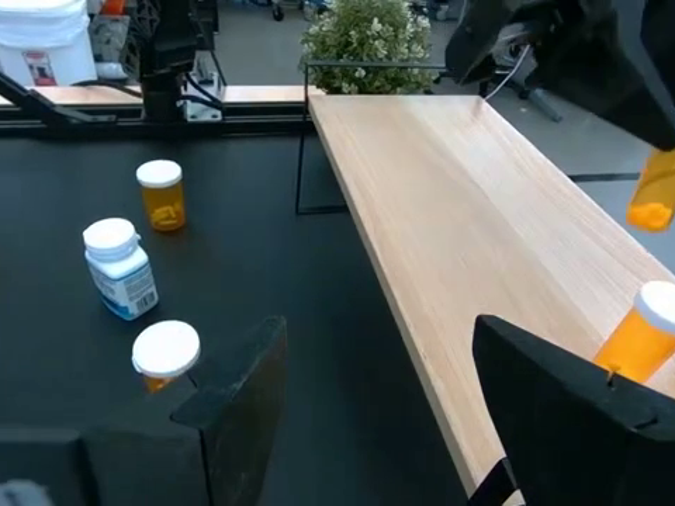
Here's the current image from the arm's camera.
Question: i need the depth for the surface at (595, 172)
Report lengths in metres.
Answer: 2.389

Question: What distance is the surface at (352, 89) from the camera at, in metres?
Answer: 0.549

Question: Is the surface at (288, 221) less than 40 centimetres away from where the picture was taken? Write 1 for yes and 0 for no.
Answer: 0

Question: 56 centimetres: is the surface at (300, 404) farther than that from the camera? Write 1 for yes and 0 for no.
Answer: 0

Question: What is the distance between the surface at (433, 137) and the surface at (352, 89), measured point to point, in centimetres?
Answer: 17.8

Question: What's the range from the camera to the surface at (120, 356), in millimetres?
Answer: 380

